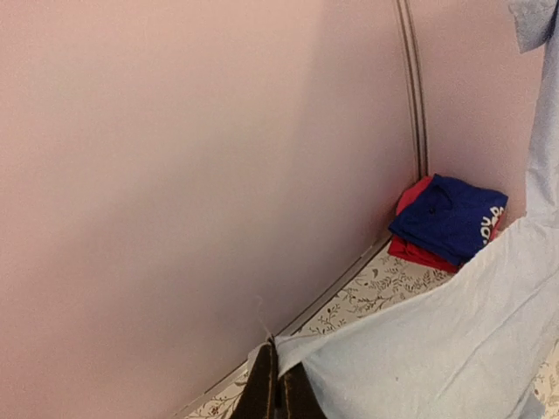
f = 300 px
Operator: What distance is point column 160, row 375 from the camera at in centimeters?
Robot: 44.0 centimetres.
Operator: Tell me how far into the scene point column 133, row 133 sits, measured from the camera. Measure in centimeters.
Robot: 32.3 centimetres.
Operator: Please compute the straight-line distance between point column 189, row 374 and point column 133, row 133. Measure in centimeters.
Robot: 43.1 centimetres.
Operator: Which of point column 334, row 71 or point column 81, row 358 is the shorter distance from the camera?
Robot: Point column 81, row 358.
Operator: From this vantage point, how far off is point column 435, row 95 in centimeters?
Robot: 62.5 centimetres.
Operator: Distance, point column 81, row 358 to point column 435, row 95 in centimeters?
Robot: 89.2 centimetres.
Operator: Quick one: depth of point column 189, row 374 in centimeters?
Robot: 48.0 centimetres.
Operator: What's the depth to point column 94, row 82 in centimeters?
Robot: 27.5 centimetres.
